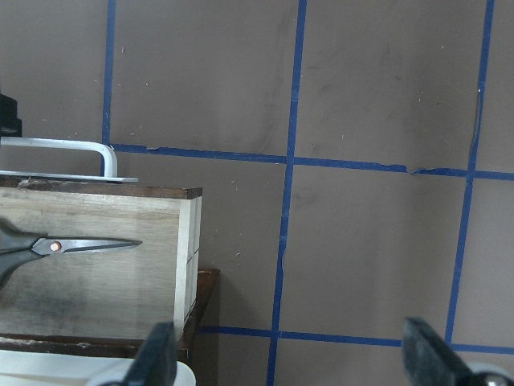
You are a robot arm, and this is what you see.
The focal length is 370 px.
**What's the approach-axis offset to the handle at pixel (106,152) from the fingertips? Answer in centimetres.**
~23.2 cm.

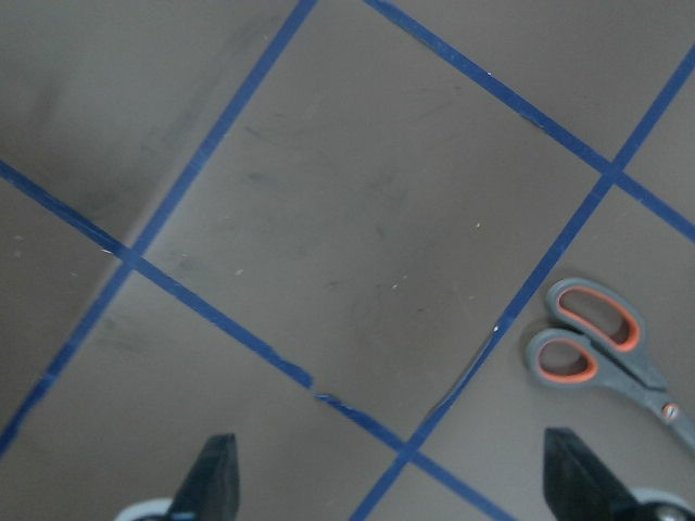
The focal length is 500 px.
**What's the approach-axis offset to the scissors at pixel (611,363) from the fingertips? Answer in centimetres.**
~19.3 cm.

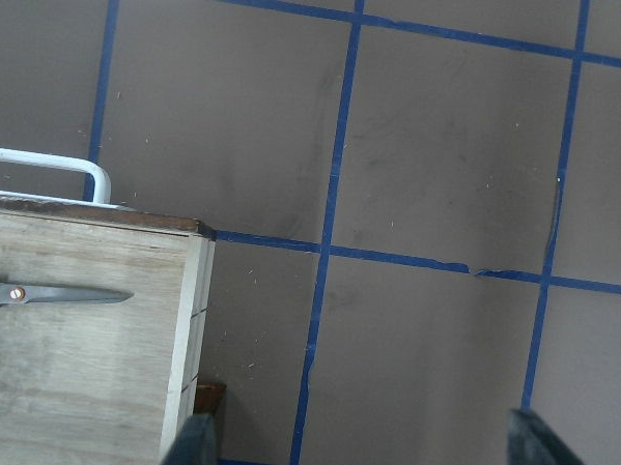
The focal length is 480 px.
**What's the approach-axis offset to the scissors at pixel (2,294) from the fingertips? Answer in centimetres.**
~20.1 cm.

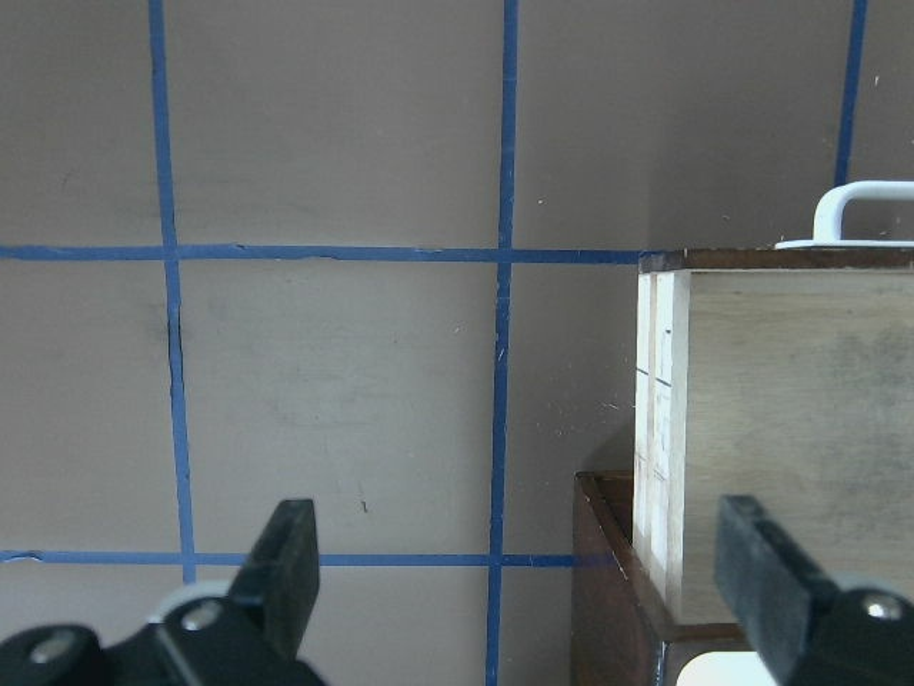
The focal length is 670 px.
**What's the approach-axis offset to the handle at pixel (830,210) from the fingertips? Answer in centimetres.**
~20.0 cm.

